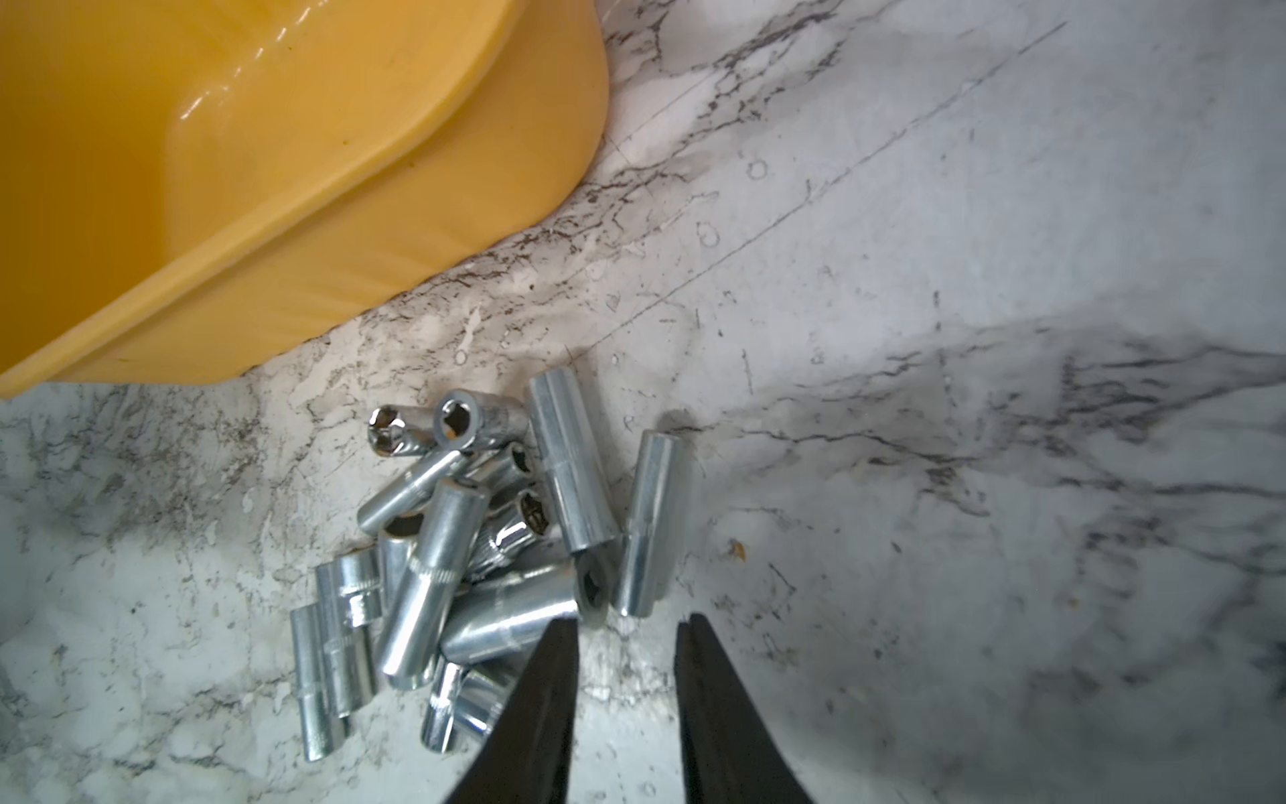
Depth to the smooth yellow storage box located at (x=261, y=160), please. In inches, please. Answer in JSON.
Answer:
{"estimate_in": 8.1}
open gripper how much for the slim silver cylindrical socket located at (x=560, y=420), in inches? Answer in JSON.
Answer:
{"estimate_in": 0.6}
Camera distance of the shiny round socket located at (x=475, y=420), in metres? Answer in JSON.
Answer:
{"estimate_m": 0.126}
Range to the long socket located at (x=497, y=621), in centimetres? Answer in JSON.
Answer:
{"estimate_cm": 12.6}
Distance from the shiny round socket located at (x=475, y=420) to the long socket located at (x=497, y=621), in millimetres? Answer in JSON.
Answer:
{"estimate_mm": 53}
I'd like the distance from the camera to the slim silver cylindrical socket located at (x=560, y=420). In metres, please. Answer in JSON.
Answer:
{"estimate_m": 0.132}
